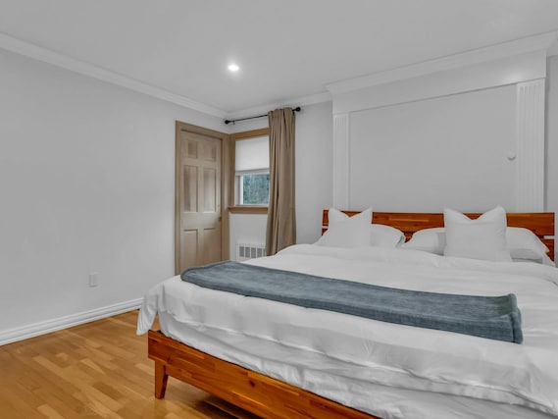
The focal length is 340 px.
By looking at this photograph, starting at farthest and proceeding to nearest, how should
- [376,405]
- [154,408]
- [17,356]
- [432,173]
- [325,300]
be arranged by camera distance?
[432,173]
[17,356]
[154,408]
[325,300]
[376,405]

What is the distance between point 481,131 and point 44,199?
4.03 metres

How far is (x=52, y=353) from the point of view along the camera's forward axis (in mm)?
2585

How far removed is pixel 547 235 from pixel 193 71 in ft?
11.7

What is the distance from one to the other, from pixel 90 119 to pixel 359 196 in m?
2.90

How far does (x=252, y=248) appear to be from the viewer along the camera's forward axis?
15.7ft

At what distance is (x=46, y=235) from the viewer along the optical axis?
3046 millimetres

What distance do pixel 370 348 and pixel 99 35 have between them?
3.03 metres

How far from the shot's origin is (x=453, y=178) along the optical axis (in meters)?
3.22

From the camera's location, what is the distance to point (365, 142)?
3.72 m

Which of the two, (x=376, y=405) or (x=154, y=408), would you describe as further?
(x=154, y=408)

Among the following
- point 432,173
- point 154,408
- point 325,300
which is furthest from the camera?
point 432,173

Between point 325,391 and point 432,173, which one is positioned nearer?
point 325,391

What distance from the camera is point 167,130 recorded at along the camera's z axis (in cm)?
412

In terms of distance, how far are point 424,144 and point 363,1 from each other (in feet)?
5.28

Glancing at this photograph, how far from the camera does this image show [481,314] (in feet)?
4.13

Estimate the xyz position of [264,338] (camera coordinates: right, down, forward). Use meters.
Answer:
(-0.07, 0.58, 1.50)

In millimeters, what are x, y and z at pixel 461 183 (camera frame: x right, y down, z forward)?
(1742, -244, 3179)

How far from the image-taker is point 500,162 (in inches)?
118

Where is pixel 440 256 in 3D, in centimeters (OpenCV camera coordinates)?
(122, 35, 250)

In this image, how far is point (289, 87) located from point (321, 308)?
3.10 meters

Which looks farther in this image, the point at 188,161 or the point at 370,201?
the point at 188,161

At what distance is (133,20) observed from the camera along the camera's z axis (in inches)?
98.8
